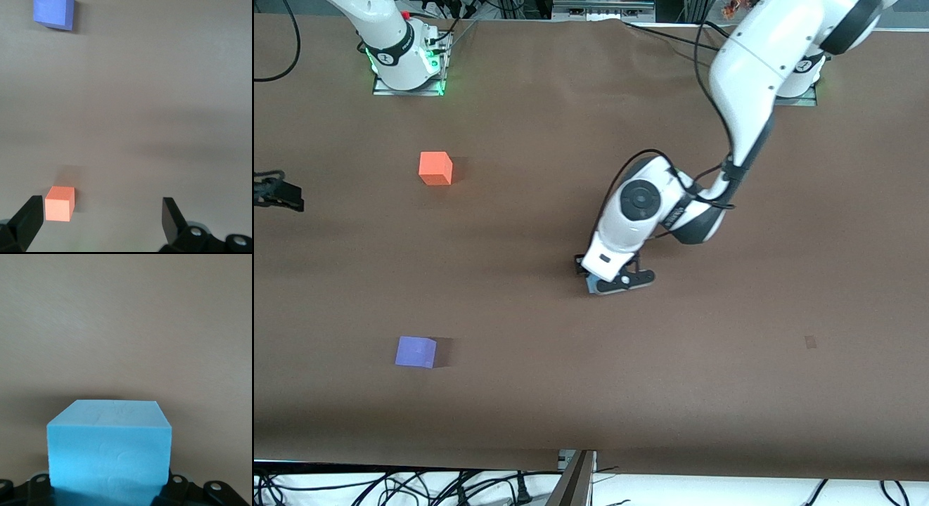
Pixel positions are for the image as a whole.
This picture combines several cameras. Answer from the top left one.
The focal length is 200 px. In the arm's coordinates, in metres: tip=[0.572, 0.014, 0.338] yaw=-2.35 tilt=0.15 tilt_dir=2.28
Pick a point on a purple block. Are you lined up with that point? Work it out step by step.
Purple block: at (53, 13)
Where the gripper would land: (113, 114)
Gap right in the image ≈ -0.105 m
Gap up in the image ≈ 0.206 m
Image right, in the arm's axes = (cos(yaw), sin(yaw)) = (cos(-2.35), sin(-2.35)) = (-0.703, -0.711)
Image up, in the arm's axes = (-sin(yaw), cos(yaw)) = (0.711, -0.703)
Move = gap right × image right + gap up × image up = -0.105 × (-0.703, -0.711) + 0.206 × (0.711, -0.703) = (0.220, -0.070) m
Target = tip + move = (0.572, 0.014) + (0.220, -0.070) = (0.792, -0.056) m
Distance to move = √(0.220² + (-0.070)²) = 0.231 m
Lined up (within 0.02 m)? 0.231 ≥ 0.02, so no
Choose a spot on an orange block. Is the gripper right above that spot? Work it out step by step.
Orange block: at (59, 203)
Where the gripper would land: (113, 114)
Gap right in the image ≈ -0.136 m
Gap up in the image ≈ -0.211 m
Image right, in the arm's axes = (cos(yaw), sin(yaw)) = (cos(-2.35), sin(-2.35)) = (-0.703, -0.711)
Image up, in the arm's axes = (-sin(yaw), cos(yaw)) = (0.711, -0.703)
Move = gap right × image right + gap up × image up = -0.136 × (-0.703, -0.711) + (-0.211) × (0.711, -0.703) = (-0.054, 0.245) m
Target = tip + move = (0.572, 0.014) + (-0.054, 0.245) = (0.518, 0.259) m
Distance to move = √((-0.054)² + 0.245²) = 0.251 m
Lined up (within 0.02 m)? 0.251 ≥ 0.02, so no
